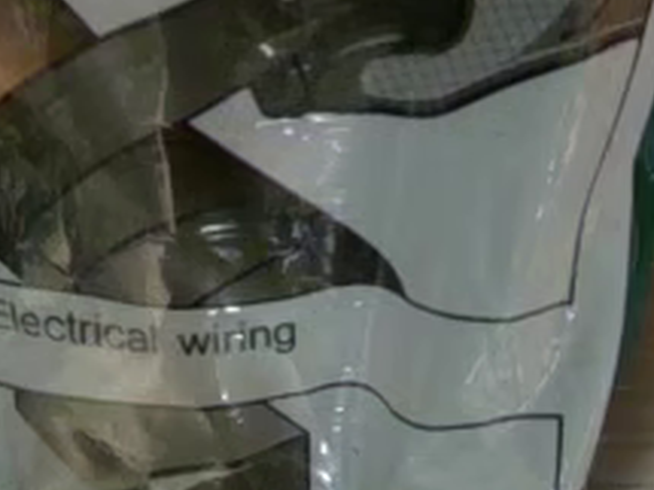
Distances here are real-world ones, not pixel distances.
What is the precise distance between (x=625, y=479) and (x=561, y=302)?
1.8cm

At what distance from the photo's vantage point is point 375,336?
82 millimetres

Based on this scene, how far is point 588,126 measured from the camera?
0.076 m

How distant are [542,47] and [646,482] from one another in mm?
40

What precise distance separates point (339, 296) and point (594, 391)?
0.94 inches

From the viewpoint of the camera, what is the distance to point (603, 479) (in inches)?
3.40

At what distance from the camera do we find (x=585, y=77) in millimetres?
75

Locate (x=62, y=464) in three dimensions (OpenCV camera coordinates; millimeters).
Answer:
(-23, 19, 89)

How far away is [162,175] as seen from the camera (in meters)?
0.079

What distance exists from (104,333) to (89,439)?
0.035 ft

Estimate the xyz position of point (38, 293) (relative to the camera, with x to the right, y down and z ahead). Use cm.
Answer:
(-2.3, 0.4, 8.3)

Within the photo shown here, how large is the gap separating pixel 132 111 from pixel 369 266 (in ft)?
0.071

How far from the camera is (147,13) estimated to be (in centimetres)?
7.5

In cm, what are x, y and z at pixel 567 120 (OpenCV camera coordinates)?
(1.9, -1.0, 7.6)

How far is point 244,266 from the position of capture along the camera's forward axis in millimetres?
80

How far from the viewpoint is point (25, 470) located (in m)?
0.090

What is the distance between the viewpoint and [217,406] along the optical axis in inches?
3.35
